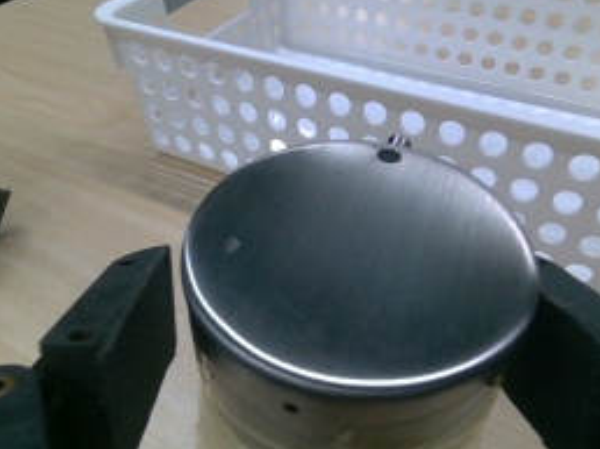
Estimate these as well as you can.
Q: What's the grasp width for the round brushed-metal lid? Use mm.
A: 43 millimetres
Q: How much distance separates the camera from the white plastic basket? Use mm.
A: 290 millimetres
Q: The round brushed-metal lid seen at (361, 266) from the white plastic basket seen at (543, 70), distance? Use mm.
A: 289 millimetres
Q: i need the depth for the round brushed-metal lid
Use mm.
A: 62 millimetres
